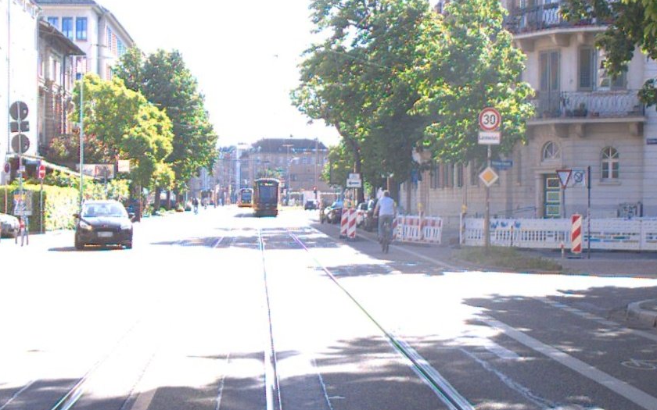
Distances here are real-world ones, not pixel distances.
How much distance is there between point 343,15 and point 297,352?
4614 cm

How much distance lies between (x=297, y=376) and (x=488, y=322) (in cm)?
585

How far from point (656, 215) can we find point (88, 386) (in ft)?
131

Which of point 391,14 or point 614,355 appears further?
point 391,14

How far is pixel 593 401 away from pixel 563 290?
13697mm

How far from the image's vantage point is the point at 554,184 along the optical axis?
165ft

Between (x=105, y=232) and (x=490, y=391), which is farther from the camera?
(x=105, y=232)

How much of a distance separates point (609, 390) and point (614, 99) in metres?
39.2

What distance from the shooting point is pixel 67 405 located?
9.74m

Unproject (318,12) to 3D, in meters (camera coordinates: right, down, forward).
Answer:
(-0.47, -8.84, 60.49)

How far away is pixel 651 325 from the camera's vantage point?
1732 cm

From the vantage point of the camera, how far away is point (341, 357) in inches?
490

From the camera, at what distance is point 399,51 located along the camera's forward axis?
180ft

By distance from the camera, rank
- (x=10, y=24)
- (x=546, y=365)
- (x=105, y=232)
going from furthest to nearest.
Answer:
(x=10, y=24) > (x=105, y=232) > (x=546, y=365)

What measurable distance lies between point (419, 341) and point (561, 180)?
3291 cm

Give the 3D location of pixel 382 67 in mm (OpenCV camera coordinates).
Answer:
(2303, -5545, 53417)

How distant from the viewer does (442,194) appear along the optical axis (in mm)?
74243

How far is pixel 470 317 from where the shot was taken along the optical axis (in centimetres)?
1716

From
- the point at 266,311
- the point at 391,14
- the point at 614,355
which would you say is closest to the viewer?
the point at 614,355

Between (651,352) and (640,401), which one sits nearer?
(640,401)

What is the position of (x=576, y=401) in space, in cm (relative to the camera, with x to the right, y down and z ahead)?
(192, 145, 986)

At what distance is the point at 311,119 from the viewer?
260ft

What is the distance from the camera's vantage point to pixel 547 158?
1990 inches
